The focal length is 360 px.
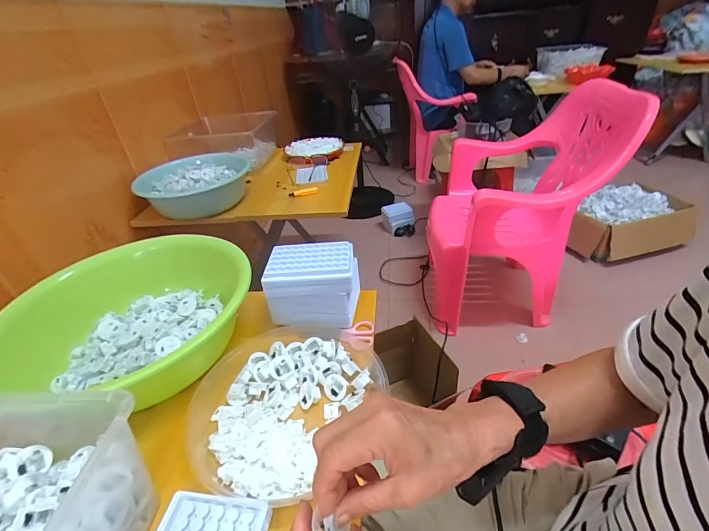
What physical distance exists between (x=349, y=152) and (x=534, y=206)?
68.6cm

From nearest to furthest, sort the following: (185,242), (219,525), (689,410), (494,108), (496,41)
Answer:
(689,410) < (219,525) < (185,242) < (494,108) < (496,41)

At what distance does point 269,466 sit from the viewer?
38.3 centimetres

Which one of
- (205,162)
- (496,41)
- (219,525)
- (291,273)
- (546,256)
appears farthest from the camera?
(496,41)

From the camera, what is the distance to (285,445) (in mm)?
402

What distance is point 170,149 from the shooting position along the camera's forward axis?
42.38 inches

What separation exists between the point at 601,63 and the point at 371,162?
4.606 feet

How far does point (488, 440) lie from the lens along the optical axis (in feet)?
0.834

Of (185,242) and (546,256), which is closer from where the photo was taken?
(185,242)

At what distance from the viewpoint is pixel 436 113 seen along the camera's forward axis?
6.962 feet

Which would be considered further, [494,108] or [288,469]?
[494,108]

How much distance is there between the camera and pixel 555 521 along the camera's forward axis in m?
0.366

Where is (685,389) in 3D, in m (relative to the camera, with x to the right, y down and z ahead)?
(0.216, 0.081, 0.234)

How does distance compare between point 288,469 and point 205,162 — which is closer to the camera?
point 288,469

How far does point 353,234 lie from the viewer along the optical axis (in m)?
1.823

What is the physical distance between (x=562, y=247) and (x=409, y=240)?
2.320ft

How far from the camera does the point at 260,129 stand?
1.156 m

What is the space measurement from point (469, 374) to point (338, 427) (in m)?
1.111

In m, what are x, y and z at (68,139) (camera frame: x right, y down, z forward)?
(-0.584, -0.258, 0.732)

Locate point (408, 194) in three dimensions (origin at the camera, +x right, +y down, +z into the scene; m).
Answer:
(0.324, -0.421, 2.141)

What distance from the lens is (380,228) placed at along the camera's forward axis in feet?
6.035

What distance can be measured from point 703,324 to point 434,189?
78.56 inches

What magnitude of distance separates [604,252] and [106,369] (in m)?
1.624
